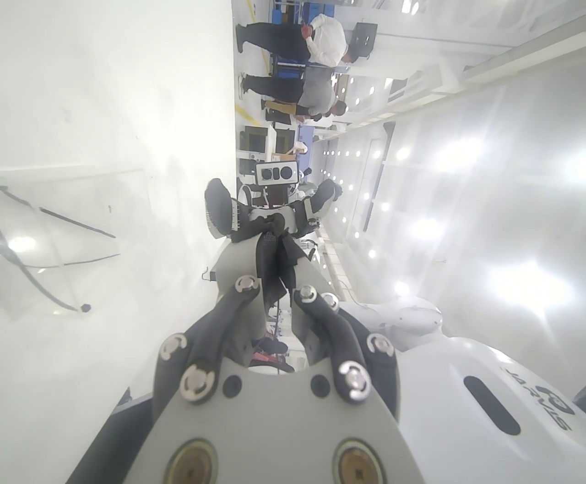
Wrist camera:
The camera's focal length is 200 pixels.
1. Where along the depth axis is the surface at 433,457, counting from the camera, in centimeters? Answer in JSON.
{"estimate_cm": 26.0}
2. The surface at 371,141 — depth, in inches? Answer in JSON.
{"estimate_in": 226.2}
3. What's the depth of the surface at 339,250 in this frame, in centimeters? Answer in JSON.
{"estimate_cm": 644.6}
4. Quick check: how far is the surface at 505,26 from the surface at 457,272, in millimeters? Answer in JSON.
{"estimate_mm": 3907}
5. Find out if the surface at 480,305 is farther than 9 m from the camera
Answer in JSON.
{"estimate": false}
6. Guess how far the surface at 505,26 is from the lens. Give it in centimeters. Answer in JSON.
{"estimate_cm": 304.3}
